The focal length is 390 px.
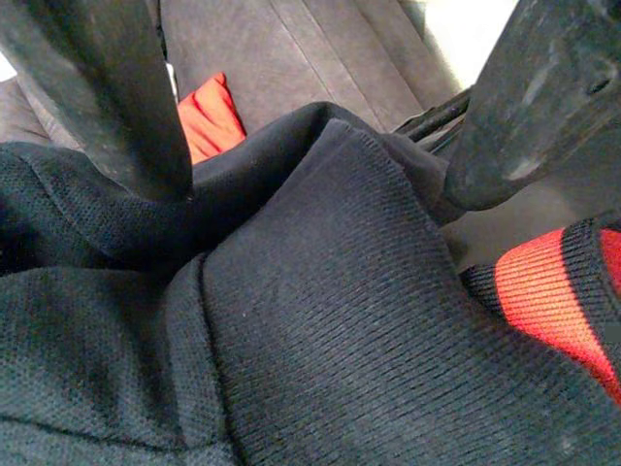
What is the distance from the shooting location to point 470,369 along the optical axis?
2.50 inches

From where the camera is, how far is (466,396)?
0.204 feet

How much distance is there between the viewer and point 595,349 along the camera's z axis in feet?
0.198

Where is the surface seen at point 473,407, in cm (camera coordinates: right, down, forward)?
(2.7, 2.7, 6.2)

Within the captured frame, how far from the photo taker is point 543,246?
0.069 metres

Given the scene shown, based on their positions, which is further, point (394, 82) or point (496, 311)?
point (394, 82)

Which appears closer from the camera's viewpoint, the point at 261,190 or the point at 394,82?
the point at 261,190

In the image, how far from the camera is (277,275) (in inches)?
3.28

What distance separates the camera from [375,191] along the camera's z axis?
0.264 feet

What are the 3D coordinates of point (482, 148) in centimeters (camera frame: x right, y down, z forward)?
(3.7, -1.9, 8.1)

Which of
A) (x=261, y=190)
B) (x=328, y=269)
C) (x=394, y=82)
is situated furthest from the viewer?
(x=394, y=82)

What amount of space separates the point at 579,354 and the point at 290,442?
51mm

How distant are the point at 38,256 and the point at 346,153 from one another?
3.13 inches

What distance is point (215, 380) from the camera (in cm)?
7.0

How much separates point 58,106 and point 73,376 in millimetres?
44

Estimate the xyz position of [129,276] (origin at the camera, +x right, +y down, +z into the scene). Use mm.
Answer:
(-42, 9, 92)

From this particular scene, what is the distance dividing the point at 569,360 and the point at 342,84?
51.8 centimetres

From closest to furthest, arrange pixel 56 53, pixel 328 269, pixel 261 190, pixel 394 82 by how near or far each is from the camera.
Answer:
pixel 56 53, pixel 328 269, pixel 261 190, pixel 394 82

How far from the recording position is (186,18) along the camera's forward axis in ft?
2.272

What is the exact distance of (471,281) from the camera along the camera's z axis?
0.074m

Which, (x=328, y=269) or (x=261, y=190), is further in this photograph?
(x=261, y=190)

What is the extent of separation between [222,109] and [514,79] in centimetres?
61.3

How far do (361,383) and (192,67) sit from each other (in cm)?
78.0
